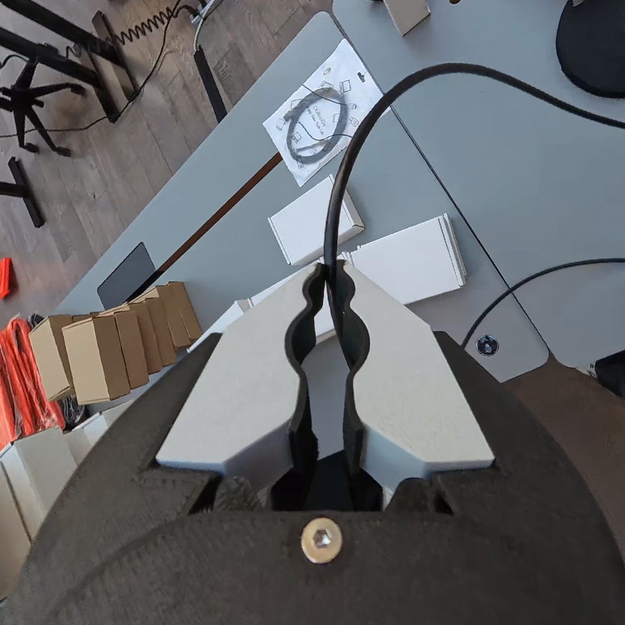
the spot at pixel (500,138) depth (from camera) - 51.2 cm
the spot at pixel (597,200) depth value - 46.2 cm
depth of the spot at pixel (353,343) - 10.2 cm
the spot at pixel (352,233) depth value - 63.8 cm
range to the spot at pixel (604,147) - 45.0 cm
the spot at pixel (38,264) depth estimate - 262.3 cm
